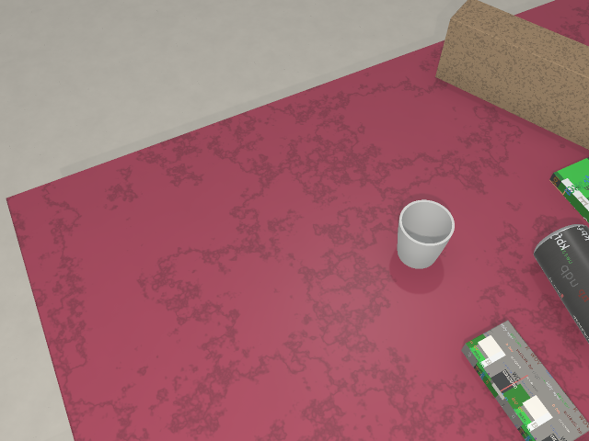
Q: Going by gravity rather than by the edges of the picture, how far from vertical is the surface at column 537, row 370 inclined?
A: 90 degrees
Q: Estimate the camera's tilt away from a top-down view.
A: 33 degrees
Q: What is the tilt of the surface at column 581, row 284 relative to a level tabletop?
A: 45 degrees
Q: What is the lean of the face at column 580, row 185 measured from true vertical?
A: 90 degrees
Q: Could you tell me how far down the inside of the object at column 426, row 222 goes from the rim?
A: 0.059 m
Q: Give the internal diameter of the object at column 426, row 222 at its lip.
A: 0.055 m
